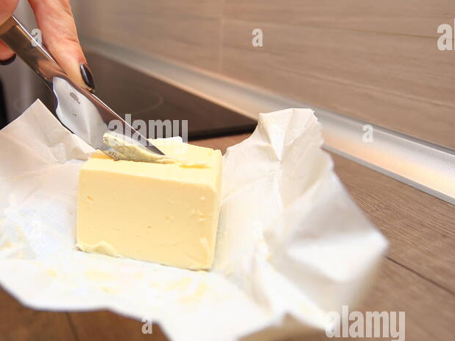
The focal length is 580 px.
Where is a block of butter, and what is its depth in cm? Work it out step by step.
Location: (153, 205)
Endpoints: (78, 211), (220, 199)
Apparent size = sqrt((220 - 78)^2 + (211 - 199)^2) = 143 px
Physical size: about 6.9 cm
Distance = focal length * physical size / apparent size = 580 * 6.9 / 143 = 28.0 cm
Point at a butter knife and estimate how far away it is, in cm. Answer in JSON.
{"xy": [72, 96], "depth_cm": 31.9}
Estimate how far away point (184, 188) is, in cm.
27.1
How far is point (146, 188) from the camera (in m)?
0.278
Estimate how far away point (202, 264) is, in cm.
27.0
